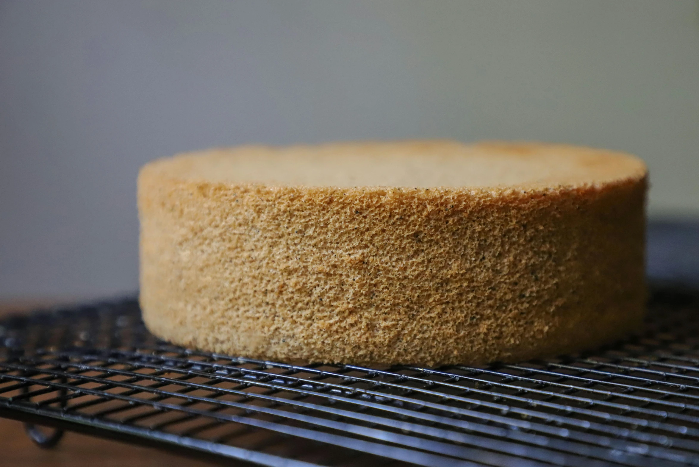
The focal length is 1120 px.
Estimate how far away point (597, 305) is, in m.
0.461
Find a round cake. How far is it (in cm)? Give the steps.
Pixel: (393, 249)
Endpoints: (142, 253), (642, 249)
Apparent size = sqrt((642 - 142)^2 + (253 - 249)^2) = 500 px
True size ≈ 19.8 cm
Distance from the camera = focal length * true size / apparent size = 1120 * 19.8 / 500 = 44.4 cm
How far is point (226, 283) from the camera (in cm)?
45.1
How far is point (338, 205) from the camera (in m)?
0.427
